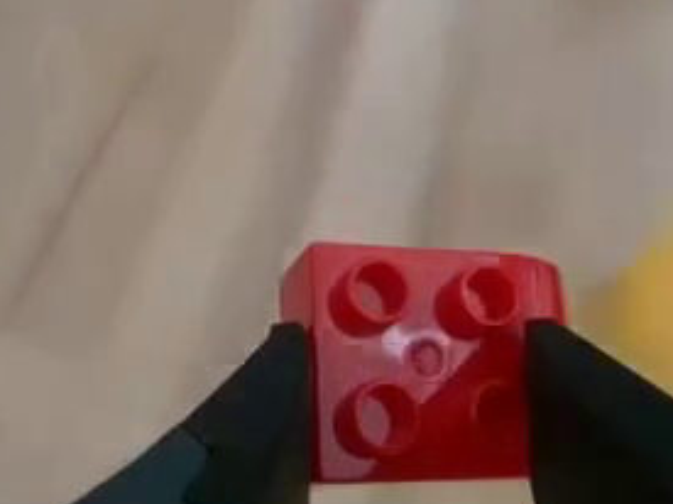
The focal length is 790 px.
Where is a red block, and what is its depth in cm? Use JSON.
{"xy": [412, 314], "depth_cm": 10.2}
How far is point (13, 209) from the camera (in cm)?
22.4
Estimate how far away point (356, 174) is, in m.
0.28
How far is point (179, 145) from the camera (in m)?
0.26
